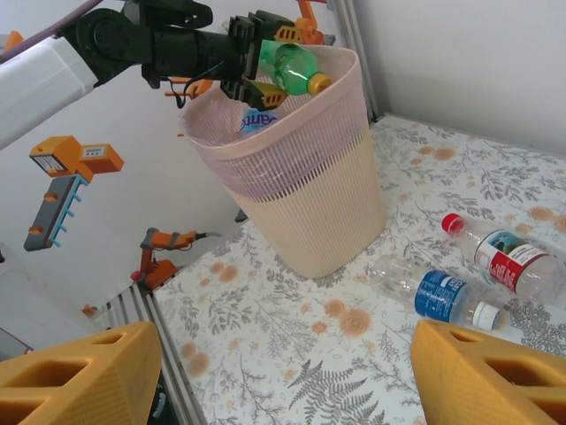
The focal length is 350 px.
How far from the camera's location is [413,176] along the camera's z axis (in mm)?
694

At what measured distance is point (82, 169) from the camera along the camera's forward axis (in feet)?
2.131

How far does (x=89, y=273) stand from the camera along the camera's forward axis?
2.414ft

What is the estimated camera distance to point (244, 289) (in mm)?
653

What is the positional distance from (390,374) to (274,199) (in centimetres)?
27.3

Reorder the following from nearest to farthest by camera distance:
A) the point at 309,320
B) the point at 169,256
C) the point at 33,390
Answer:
1. the point at 33,390
2. the point at 309,320
3. the point at 169,256

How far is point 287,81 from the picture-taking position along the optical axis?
477 millimetres

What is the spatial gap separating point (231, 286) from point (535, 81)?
2.141ft

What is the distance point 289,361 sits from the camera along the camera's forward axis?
1.688 feet

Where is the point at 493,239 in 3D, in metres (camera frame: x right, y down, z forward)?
(0.276, 0.036, 0.454)

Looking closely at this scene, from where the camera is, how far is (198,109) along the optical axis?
0.558 metres

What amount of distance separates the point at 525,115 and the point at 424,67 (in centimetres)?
23.6

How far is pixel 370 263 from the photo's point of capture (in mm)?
584

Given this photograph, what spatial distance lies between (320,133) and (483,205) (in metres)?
0.331

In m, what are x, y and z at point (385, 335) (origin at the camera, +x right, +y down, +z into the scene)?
(0.142, 0.173, 0.487)

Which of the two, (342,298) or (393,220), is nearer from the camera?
(342,298)

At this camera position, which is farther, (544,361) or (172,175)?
(172,175)

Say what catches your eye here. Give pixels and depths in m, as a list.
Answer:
- green bottle (287, 64): 0.471 m
- blue-labelled bottle (438, 294): 0.435 m
- red-capped bottle (508, 261): 0.426 m
